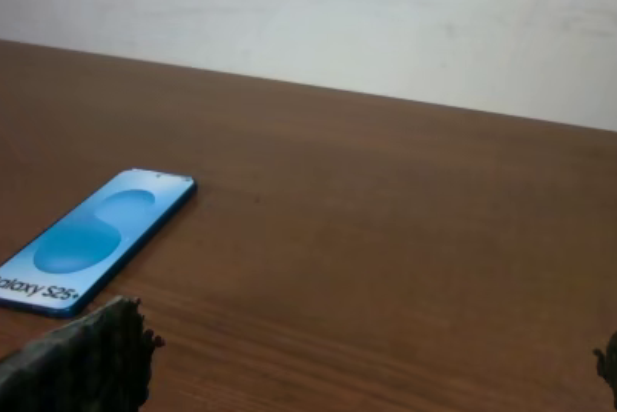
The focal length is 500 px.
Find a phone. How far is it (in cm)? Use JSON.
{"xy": [52, 277], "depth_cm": 32.6}
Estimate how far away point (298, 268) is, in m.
0.358
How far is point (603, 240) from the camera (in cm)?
40.4
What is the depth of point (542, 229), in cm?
41.5
